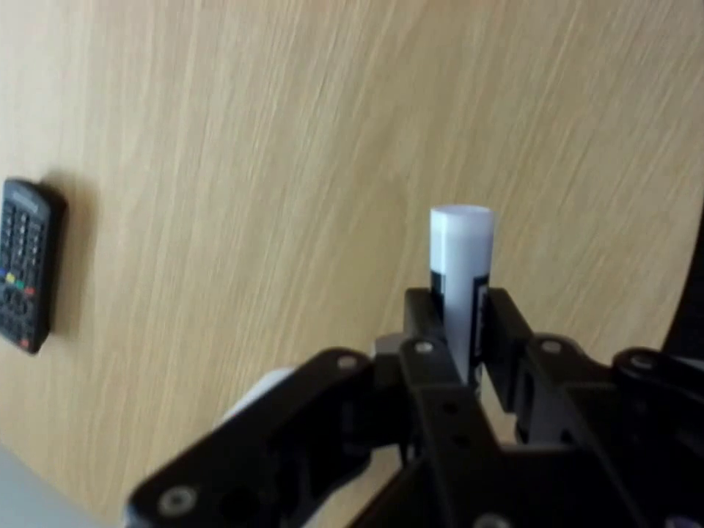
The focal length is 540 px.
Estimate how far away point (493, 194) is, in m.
0.32
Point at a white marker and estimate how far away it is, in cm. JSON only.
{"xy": [461, 222], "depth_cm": 15.0}
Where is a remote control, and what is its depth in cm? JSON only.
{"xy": [34, 204], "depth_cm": 42.7}
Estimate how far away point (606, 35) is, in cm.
27.0
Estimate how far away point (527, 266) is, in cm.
32.4
